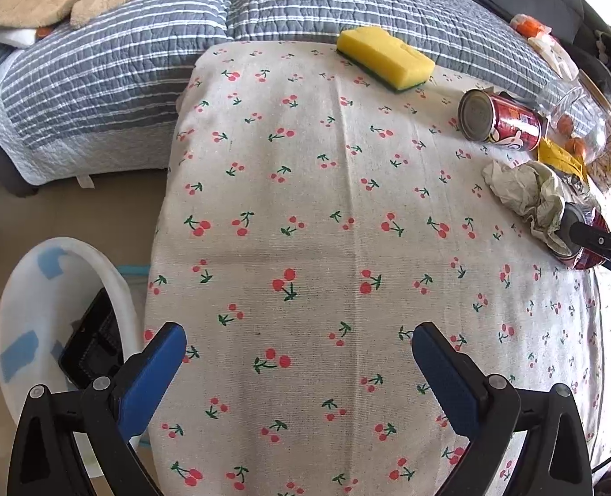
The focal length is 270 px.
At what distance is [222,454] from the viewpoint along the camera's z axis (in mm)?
106

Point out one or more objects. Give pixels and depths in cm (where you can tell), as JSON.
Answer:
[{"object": "white bin", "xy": [21, 302]}, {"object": "yellow sponge", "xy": [386, 58], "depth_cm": 18.9}, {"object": "black tray", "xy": [92, 347], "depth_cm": 21.6}, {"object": "striped sofa cover", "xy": [132, 60], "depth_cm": 22.4}]

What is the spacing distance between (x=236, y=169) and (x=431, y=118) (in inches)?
7.00

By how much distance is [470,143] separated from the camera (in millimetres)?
204

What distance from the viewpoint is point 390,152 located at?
182 mm

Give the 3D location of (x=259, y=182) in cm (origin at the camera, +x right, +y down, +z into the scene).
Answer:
(-2.9, -4.1, 16.7)

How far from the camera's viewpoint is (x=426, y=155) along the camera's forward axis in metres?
0.187

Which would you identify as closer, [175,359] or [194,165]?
[175,359]

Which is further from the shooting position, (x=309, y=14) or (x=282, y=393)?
(x=309, y=14)

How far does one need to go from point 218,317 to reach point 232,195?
2.99 inches

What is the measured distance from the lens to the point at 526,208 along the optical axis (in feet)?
0.548

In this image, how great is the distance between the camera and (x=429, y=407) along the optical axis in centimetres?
12.0

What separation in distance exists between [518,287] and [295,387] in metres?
0.170

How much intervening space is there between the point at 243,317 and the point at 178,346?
4.5 cm

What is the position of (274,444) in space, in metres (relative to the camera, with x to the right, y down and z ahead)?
(-0.015, 0.097, 0.108)

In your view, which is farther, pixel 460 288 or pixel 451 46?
pixel 451 46

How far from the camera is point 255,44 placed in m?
0.225

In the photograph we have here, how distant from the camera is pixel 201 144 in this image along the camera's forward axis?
0.174m
